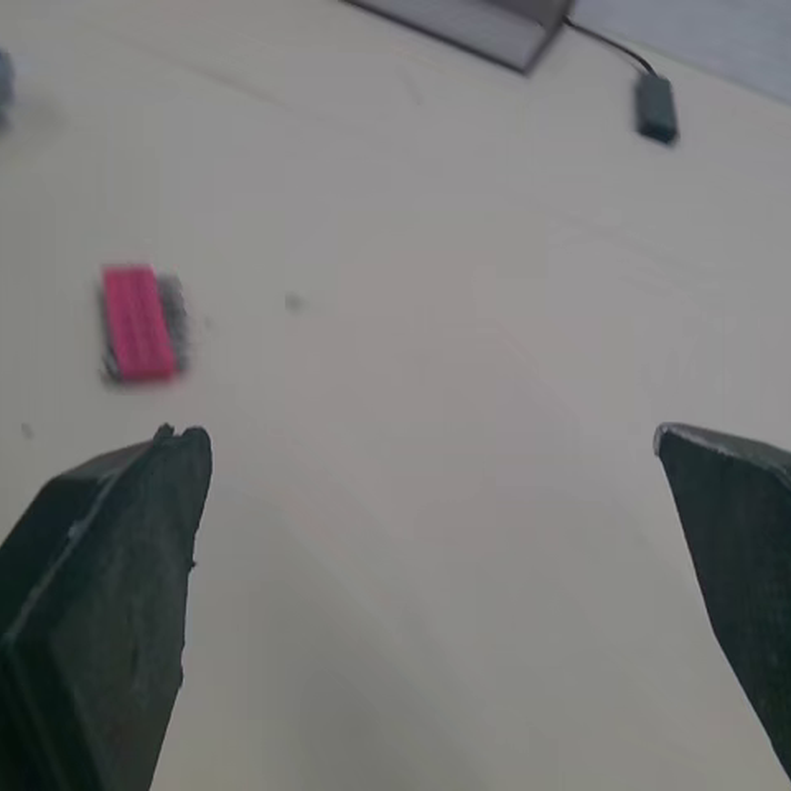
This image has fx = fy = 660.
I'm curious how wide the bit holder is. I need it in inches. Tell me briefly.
Around 1.1 inches, I'd say.
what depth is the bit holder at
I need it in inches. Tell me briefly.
Looks like 8.8 inches.
